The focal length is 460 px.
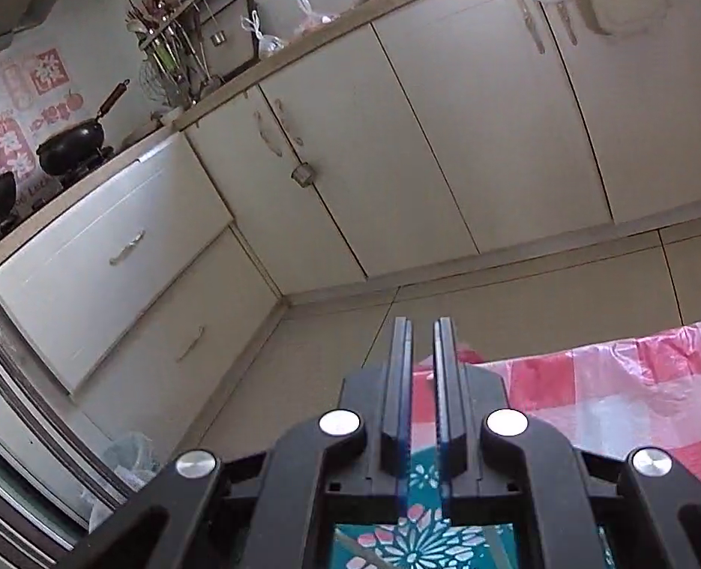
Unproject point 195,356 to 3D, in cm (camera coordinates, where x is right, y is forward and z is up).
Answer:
(-46.0, 130.3, -21.9)

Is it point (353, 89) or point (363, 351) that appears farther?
point (363, 351)

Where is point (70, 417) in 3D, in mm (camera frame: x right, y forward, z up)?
(-687, 940, -339)

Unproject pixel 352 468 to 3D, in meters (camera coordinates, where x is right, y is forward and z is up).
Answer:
(0.000, 0.078, -0.033)

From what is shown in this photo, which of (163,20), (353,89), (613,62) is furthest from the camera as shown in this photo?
(163,20)

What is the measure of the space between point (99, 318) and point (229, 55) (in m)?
1.06

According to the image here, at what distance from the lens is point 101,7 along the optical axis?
158.3 centimetres

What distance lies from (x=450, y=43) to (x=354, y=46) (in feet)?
0.75

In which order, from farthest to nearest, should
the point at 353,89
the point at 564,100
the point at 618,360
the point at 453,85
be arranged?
the point at 353,89
the point at 453,85
the point at 564,100
the point at 618,360

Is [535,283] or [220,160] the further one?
[220,160]

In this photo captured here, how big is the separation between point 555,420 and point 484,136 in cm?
82.2

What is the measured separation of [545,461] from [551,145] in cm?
101.7

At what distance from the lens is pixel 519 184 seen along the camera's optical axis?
40.61 inches

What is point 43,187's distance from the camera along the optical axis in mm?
1406

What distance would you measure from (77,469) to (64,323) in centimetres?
55.7

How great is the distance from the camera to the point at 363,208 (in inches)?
49.38

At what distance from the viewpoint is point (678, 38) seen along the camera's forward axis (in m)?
0.65

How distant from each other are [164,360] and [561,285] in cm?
106.3

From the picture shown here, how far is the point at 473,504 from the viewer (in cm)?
7.1

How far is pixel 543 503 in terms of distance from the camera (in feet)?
0.20

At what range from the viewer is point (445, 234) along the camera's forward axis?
1.21 metres

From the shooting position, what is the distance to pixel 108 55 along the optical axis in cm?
163.8

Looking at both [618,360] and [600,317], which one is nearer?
[618,360]
